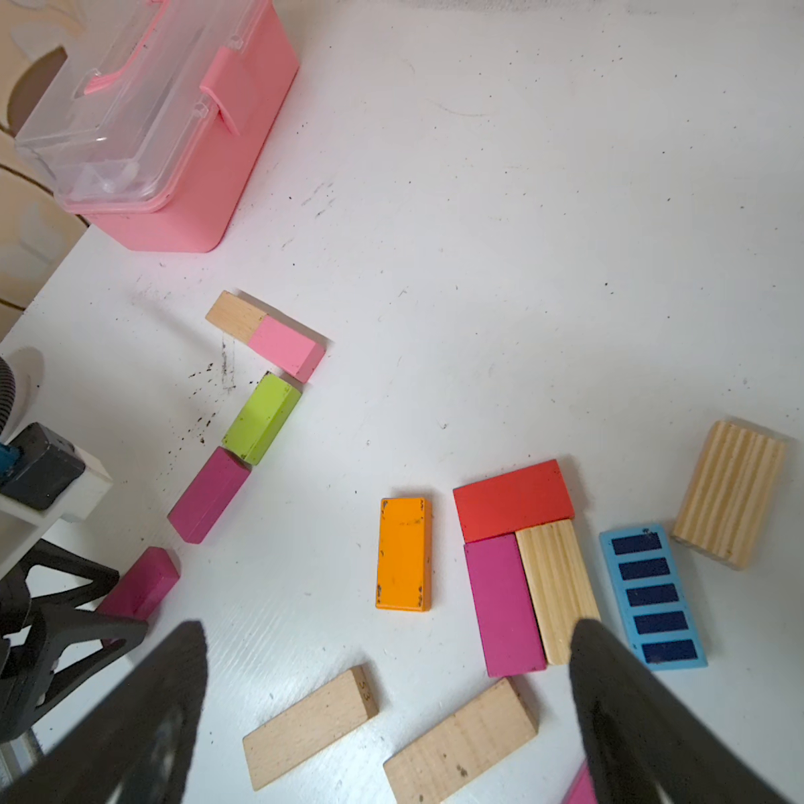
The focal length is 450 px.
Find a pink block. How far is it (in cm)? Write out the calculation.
Position in the image: (498, 581)
Edges: (476, 612), (531, 600)
Size in pixels = sqrt((531 - 476)^2 + (612 - 600)^2) = 56 px
Real size: about 2.8 cm
Distance from the camera = focal length * real size / size in pixels = 450 * 2.8 / 56 = 22.5 cm
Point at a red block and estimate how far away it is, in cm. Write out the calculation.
Position in the image: (516, 500)
Edges: (458, 515), (566, 488)
Size in pixels = sqrt((566 - 458)^2 + (515 - 488)^2) = 111 px
Real size: about 5.9 cm
Distance from the camera = focal length * real size / size in pixels = 450 * 5.9 / 111 = 23.9 cm
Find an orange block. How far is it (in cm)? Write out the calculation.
Position in the image: (404, 514)
Edges: (379, 552), (430, 555)
Size in pixels = sqrt((430 - 379)^2 + (555 - 552)^2) = 51 px
Real size: about 3.0 cm
Distance from the camera = focal length * real size / size in pixels = 450 * 3.0 / 51 = 26.5 cm
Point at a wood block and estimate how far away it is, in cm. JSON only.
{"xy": [480, 735], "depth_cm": 21.6}
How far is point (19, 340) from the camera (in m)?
0.506
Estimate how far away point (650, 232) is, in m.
0.293
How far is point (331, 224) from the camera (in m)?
0.398
